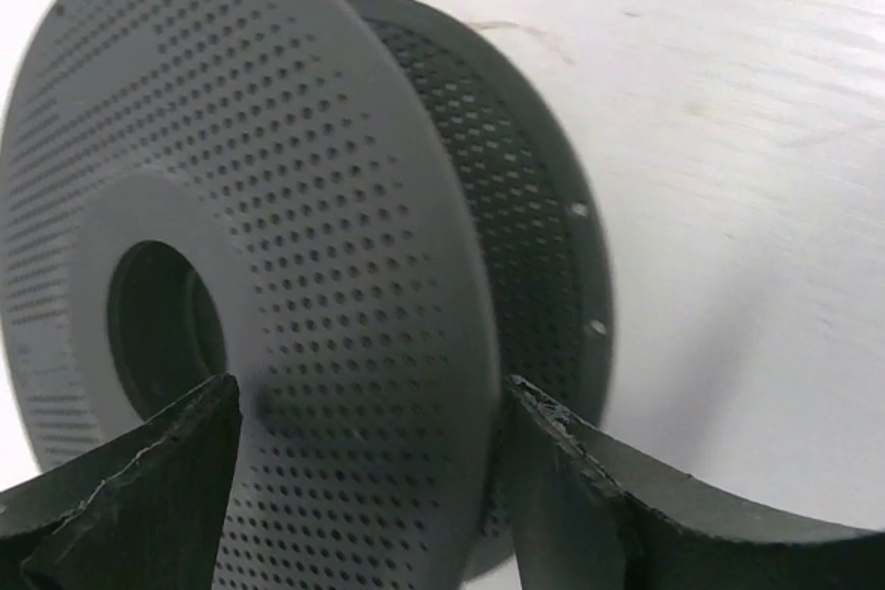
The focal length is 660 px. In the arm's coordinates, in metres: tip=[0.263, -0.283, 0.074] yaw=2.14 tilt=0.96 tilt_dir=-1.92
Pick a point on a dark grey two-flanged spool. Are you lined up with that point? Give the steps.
Dark grey two-flanged spool: at (220, 129)
Spot straight below the gripper: (370, 392)
Gap right in the image ≈ -0.028 m
Gap up in the image ≈ 0.058 m
Image right, in the arm's axes = (cos(yaw), sin(yaw)) = (cos(2.14), sin(2.14)) = (-0.539, 0.842)
Image up, in the arm's axes = (-sin(yaw), cos(yaw)) = (-0.842, -0.539)
Move = gap right × image right + gap up × image up = -0.028 × (-0.539, 0.842) + 0.058 × (-0.842, -0.539) = (-0.034, -0.055) m
Goal = tip + move = (0.263, -0.283) + (-0.034, -0.055) = (0.229, -0.338) m
Length of the move = √((-0.034)² + (-0.055)²) = 0.065 m
Lined up (within 0.02 m)? 0.065 ≥ 0.02, so no
